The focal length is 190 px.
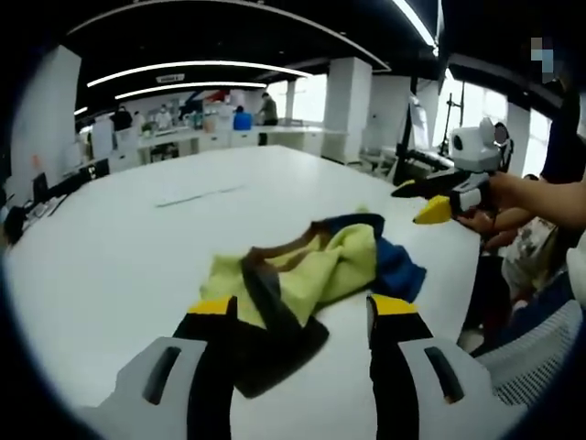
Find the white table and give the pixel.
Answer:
[110,265]

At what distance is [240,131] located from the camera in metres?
2.251

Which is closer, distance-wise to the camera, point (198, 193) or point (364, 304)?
point (364, 304)

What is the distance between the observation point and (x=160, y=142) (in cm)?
175.7

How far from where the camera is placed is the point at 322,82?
4.463m

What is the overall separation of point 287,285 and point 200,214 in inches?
10.80

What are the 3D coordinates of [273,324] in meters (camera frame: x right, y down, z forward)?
(-0.025, 0.099, 0.157)

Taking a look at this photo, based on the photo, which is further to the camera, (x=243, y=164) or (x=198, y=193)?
(x=243, y=164)

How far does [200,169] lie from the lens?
65.4 centimetres

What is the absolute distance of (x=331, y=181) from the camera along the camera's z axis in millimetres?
622

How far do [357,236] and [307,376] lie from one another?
0.612 ft

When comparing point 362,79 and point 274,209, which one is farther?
point 362,79

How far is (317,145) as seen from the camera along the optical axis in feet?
10.312

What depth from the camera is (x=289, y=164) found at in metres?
0.783

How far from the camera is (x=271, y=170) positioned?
678 mm

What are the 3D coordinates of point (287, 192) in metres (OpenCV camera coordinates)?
(-0.033, -0.061, 0.506)

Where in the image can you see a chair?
(540, 354)

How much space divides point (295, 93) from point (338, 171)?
583.2 centimetres

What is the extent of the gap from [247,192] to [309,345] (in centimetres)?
40.8
